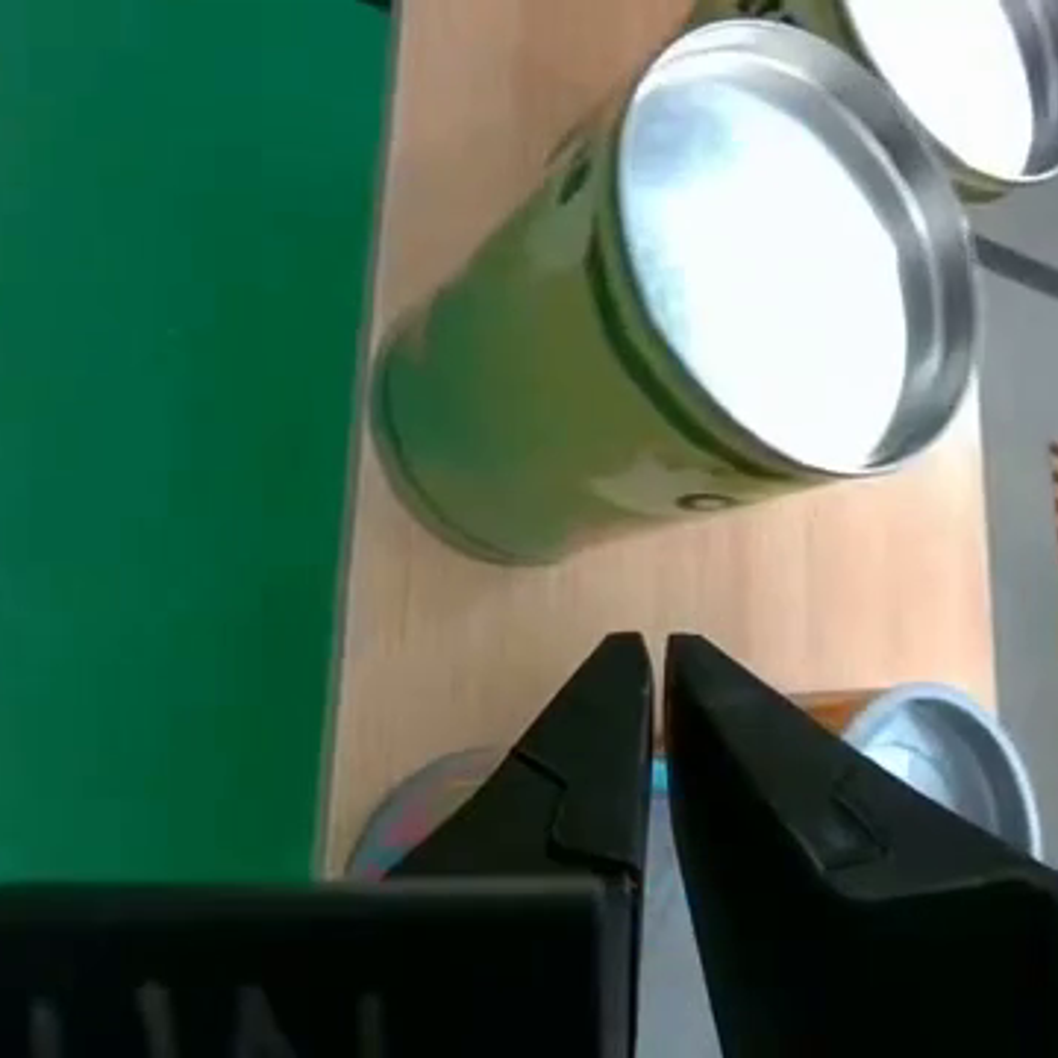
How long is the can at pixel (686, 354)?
11.4 centimeters
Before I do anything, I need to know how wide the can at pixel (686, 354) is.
6.0 centimeters
